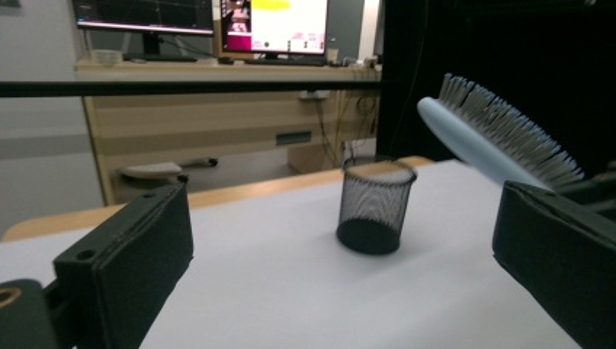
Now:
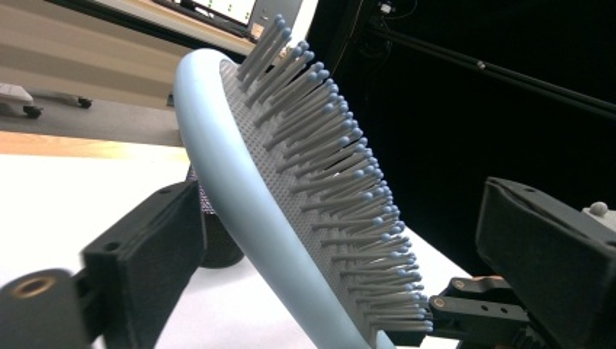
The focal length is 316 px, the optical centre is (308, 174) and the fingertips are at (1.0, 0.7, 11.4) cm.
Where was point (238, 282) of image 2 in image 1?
[412, 261]
